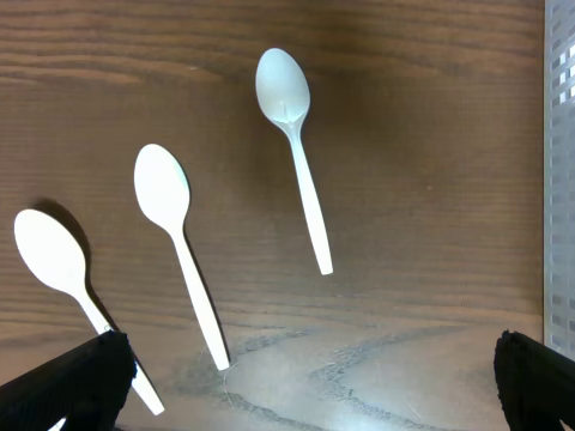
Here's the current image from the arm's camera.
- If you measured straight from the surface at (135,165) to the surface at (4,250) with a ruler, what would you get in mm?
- 114 millimetres.
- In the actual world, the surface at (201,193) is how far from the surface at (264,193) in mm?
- 45 millimetres.
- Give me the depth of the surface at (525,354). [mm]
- 79 millimetres.
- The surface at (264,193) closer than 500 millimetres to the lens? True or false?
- True.
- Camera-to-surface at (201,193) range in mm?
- 284 millimetres.
